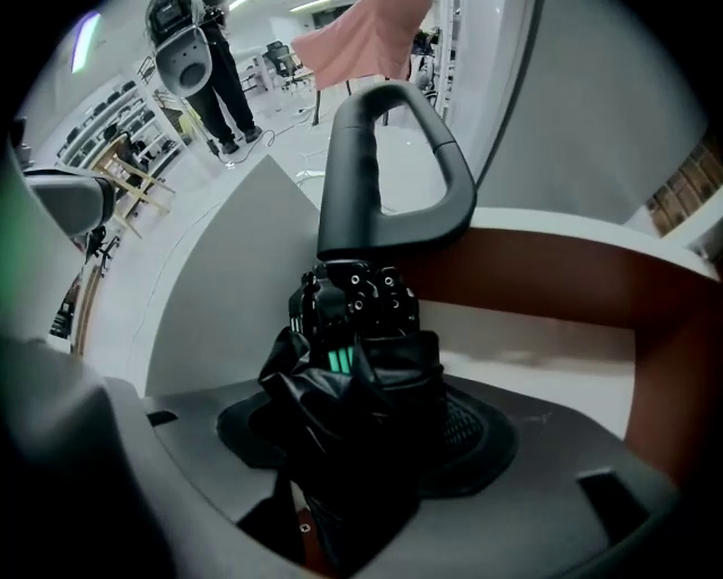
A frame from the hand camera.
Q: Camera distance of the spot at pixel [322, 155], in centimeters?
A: 69.3 cm.
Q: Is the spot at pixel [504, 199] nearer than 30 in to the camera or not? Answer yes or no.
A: Yes.
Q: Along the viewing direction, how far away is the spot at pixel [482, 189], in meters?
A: 0.330 m.
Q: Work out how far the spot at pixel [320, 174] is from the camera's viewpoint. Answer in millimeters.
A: 631 mm.
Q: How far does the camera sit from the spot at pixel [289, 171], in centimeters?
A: 67.1 cm.
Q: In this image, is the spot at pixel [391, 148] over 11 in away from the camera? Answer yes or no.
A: Yes.
